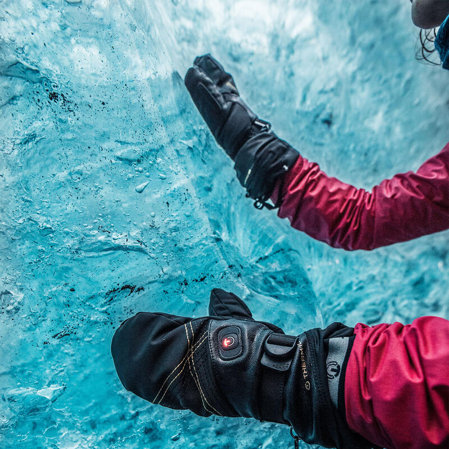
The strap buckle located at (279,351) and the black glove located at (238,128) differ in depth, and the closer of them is the strap buckle.
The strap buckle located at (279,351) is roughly 4 centimetres across.
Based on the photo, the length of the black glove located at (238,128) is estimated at 26 centimetres.
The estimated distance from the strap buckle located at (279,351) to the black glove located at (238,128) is 35 centimetres.
